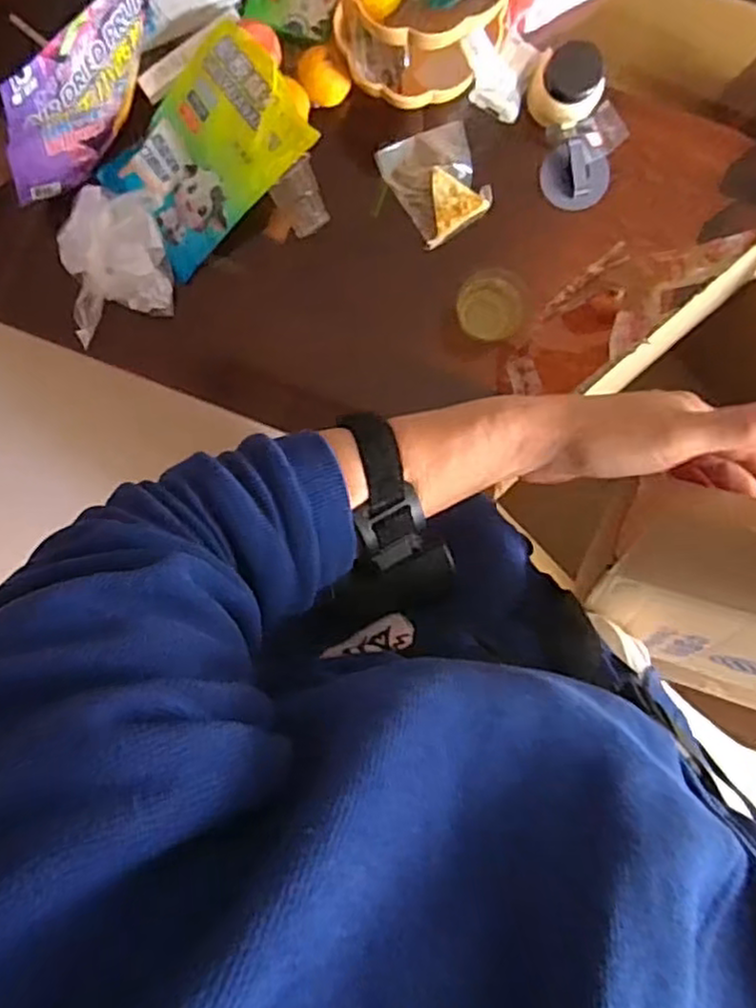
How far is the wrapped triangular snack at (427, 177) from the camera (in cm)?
91.2
